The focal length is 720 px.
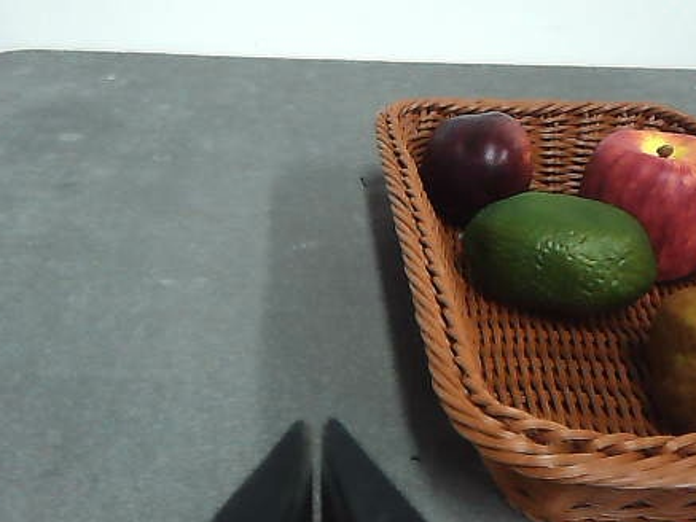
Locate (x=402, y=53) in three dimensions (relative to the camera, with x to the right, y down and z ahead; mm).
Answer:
(53, -203, 712)

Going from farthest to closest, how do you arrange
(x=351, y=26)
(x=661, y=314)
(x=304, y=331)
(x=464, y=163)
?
(x=351, y=26)
(x=464, y=163)
(x=304, y=331)
(x=661, y=314)

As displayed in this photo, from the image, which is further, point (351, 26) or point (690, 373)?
point (351, 26)

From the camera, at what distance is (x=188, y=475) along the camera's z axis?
261 mm

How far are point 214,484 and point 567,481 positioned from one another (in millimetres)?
124

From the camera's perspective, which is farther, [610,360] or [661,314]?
[610,360]

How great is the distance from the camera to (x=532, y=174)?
40.1cm

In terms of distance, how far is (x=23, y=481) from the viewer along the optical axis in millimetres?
253

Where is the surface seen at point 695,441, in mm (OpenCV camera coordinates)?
(97, 51, 207)

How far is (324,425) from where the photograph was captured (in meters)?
0.286

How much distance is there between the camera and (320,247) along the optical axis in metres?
0.404

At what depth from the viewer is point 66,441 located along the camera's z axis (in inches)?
10.61

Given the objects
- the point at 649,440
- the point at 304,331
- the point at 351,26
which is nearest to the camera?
the point at 649,440

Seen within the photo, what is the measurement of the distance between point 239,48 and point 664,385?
533mm

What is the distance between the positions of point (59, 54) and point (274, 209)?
36.1 cm

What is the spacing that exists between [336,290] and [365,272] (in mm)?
24

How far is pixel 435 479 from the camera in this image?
26.7 cm

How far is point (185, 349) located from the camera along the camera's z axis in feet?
1.053

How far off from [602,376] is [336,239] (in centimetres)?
16.5

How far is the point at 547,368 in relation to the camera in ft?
1.018

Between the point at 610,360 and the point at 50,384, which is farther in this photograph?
the point at 610,360

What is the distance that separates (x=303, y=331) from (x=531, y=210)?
0.117 metres

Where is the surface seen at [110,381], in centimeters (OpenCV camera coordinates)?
(-10.0, 5.1, 30.0)
